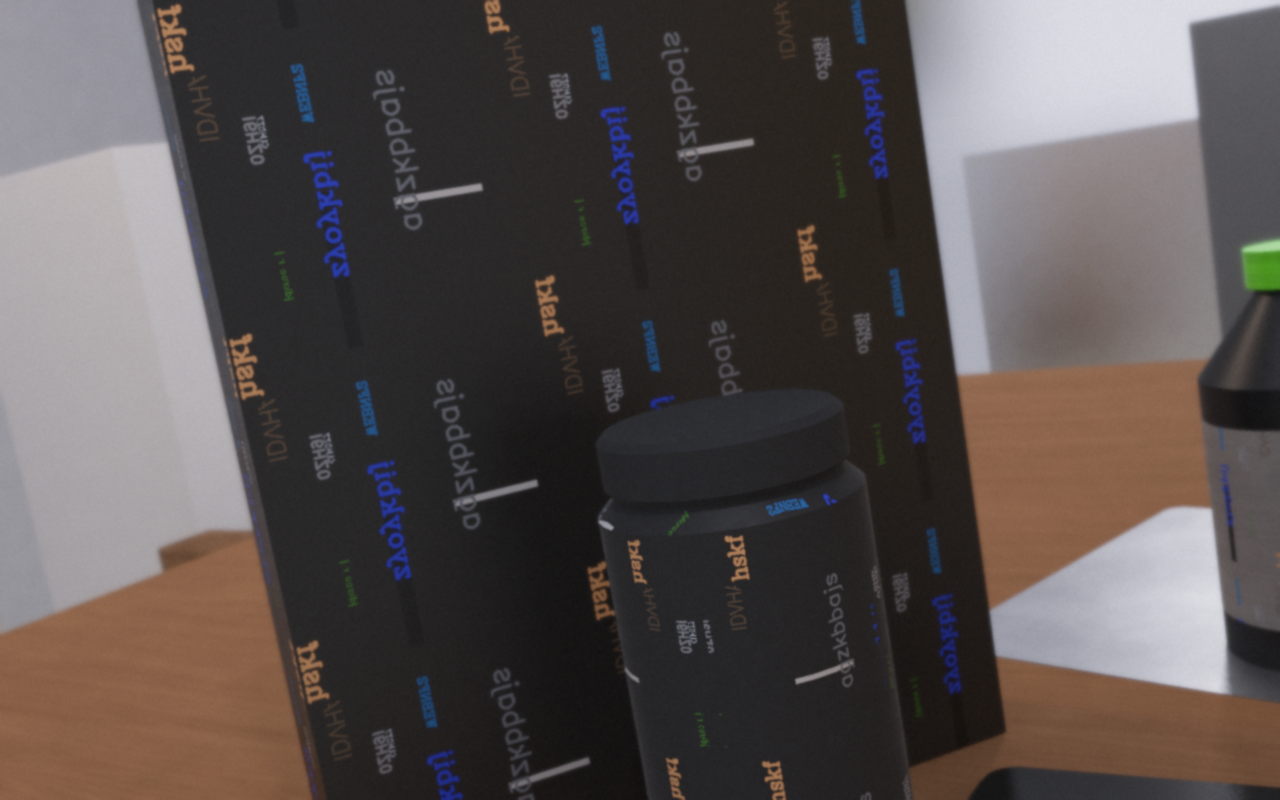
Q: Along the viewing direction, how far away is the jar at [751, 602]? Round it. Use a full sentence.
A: Seen from the camera, the jar at [751, 602] lies at a depth of 12 inches.
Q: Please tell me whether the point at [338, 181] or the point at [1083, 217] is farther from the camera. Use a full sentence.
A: Ranking the point at [338, 181] and the point at [1083, 217] by depth, the farther comes out as the point at [1083, 217].
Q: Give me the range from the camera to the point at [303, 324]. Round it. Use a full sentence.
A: The range from the camera to the point at [303, 324] is 14 inches.
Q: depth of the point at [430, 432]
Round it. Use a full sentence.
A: The depth at the point at [430, 432] is 15 inches.
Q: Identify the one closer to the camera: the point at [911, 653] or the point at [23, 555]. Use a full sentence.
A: Weighing the point at [911, 653] against the point at [23, 555] for camera distance, the nearer is the point at [911, 653].
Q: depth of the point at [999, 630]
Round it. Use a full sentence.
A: Relative to the camera, the point at [999, 630] sits at a depth of 22 inches.
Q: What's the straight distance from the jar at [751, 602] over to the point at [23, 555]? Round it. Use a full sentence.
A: The Euclidean distance from the jar at [751, 602] to the point at [23, 555] measures 143 inches.
